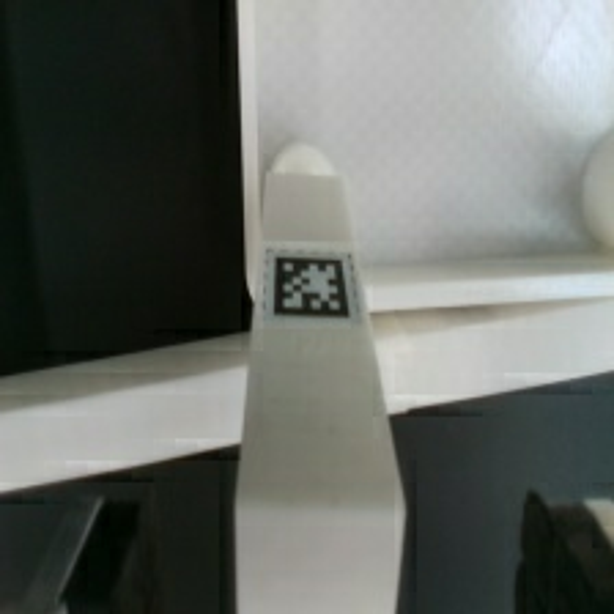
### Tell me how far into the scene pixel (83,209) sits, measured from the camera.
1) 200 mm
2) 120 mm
1) 200 mm

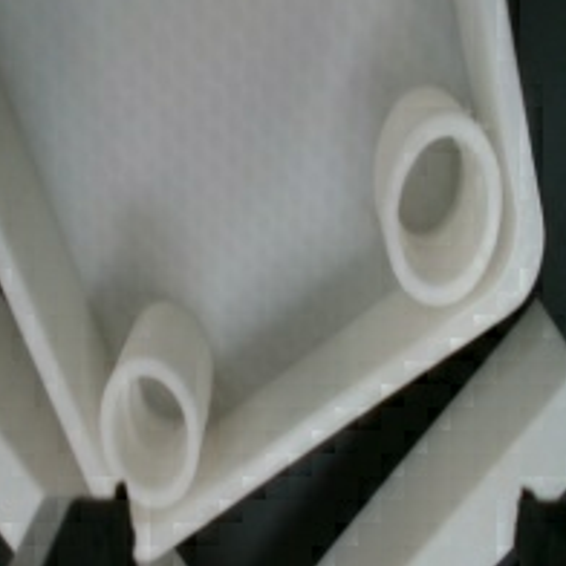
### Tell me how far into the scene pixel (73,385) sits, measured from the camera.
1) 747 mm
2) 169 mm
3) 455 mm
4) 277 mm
2) 169 mm

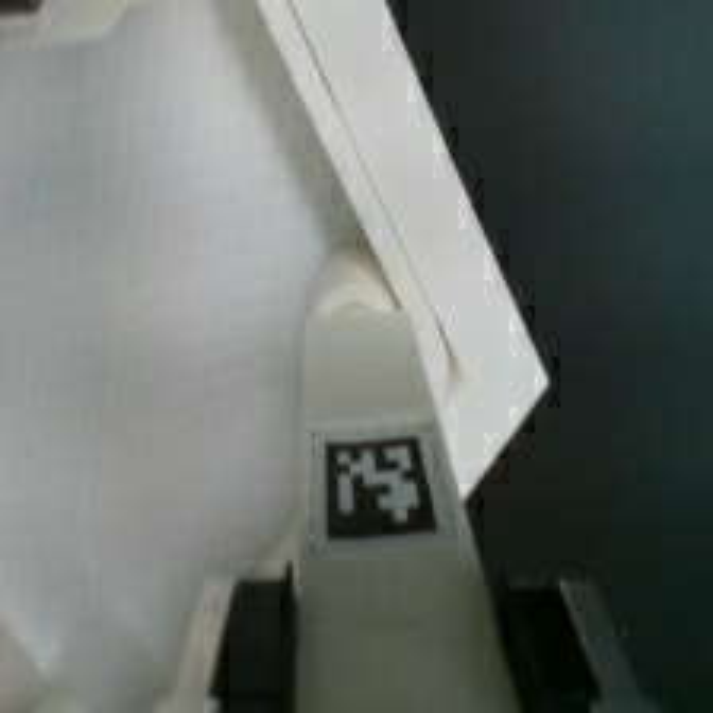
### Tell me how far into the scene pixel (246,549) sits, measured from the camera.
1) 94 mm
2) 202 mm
2) 202 mm

